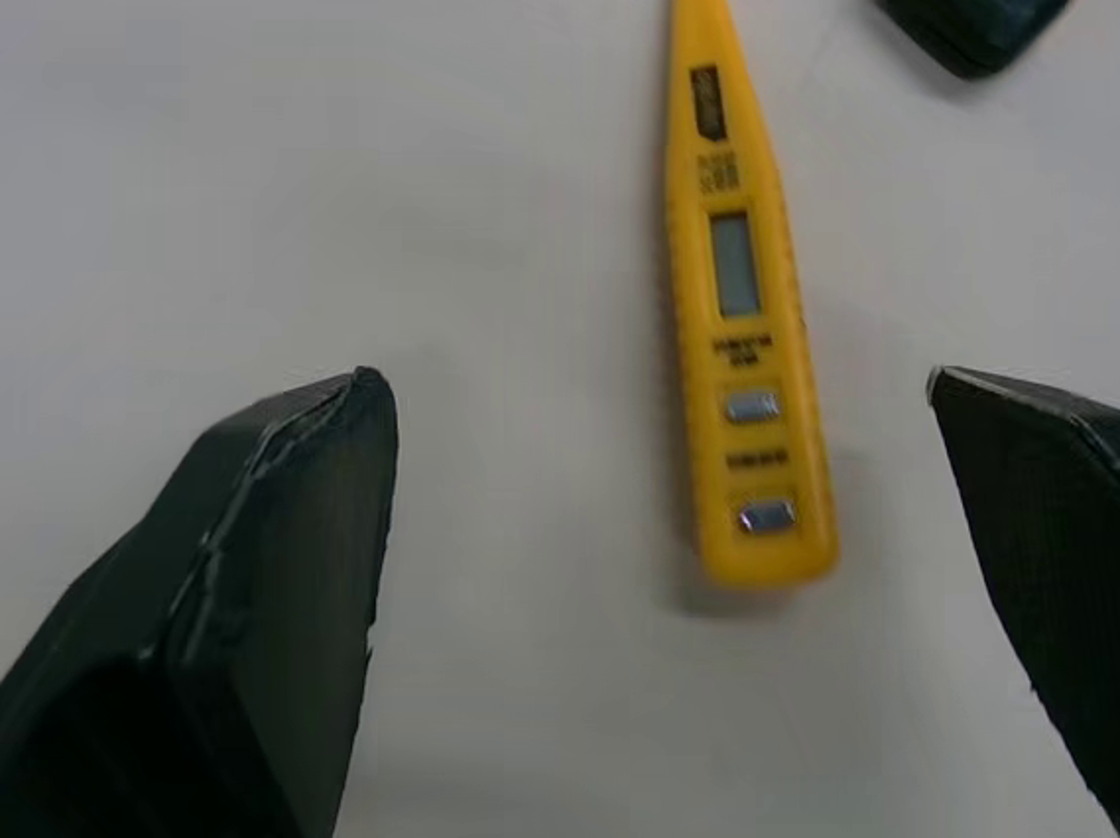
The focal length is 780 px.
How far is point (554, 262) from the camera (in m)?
0.134
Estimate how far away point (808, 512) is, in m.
0.109
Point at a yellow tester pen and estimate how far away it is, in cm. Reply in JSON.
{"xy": [754, 429], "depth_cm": 11.3}
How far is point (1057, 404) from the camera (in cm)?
7.4
